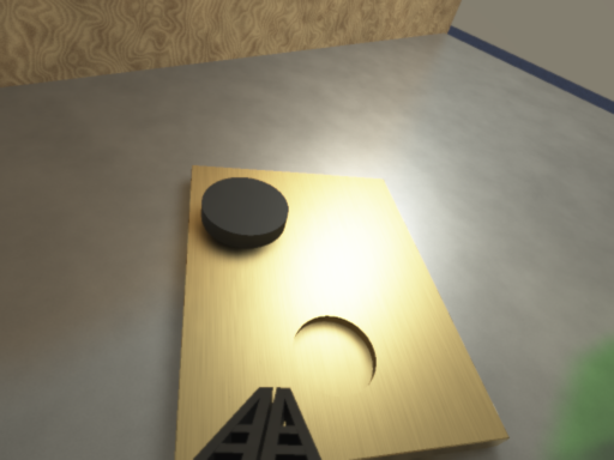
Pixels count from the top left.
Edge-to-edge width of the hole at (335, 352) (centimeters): 4
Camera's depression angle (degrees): 43
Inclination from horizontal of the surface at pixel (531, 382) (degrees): 0
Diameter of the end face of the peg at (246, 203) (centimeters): 5
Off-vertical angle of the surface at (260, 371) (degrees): 90
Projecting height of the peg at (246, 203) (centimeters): 1
